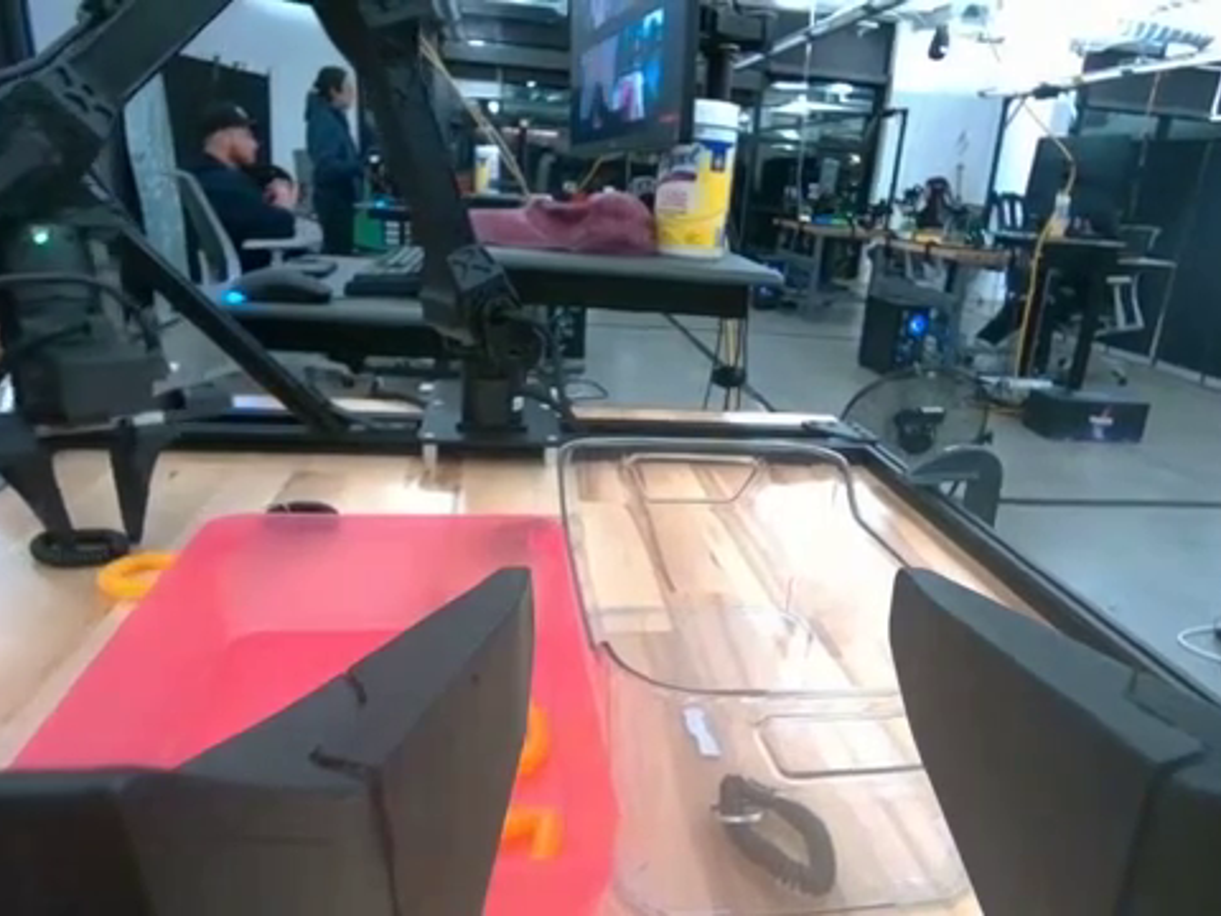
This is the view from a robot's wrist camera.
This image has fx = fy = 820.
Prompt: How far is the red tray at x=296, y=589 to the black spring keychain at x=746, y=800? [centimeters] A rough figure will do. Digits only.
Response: 26

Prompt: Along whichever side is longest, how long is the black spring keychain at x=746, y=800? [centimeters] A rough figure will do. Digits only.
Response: 6

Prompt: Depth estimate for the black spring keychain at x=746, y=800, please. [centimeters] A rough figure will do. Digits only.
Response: 36

